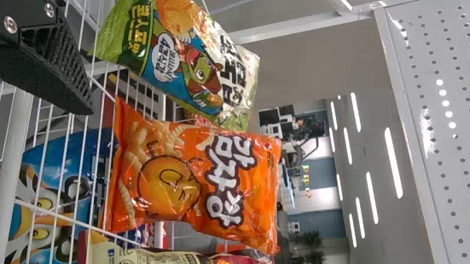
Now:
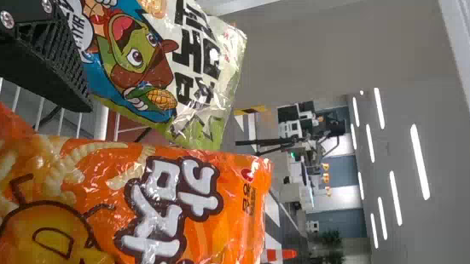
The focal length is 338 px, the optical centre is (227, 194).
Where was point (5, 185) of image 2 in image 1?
[144, 146]
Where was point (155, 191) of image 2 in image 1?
[220, 152]
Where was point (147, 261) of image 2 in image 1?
[221, 189]
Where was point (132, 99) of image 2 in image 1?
[197, 99]
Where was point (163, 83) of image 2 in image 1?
[216, 90]
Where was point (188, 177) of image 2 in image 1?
[237, 146]
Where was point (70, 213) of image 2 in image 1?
[180, 161]
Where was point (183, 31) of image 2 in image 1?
[225, 57]
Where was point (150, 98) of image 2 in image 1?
[208, 99]
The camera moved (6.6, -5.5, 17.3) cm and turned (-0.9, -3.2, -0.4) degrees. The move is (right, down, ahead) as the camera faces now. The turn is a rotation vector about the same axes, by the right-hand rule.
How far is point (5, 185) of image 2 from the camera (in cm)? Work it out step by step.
Match in image 1: (144, 146)
Lens distortion: small
With the camera's turn undone = (144, 146) rotated by (0.9, 3.2, 0.4) degrees = (164, 141)
Parallax in x = 164 - 5 = 159 px
Pixels from centre = 164 - 227 = -63 px
Depth = (focal length * move right - pixels from centre * move ahead) / parallax = (338 * 6.6 - (-63) * 17.3) / 159 = (2230.8 - (-1089.9)) / 159 = 3320.7 / 159 = 20.9 cm
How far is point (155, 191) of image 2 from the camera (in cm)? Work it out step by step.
Match in image 1: (220, 152)
Lens distortion: small
With the camera's turn undone = (220, 152) rotated by (0.9, 3.2, 0.4) degrees = (239, 147)
Parallax in x = 239 - 155 = 84 px
Pixels from centre = 239 - 227 = 12 px
Depth = (focal length * move right - pixels from centre * move ahead) / parallax = (338 * 6.6 - 12 * 17.3) / 84 = (2230.8 - 207.6) / 84 = 2023.2 / 84 = 24.1 cm
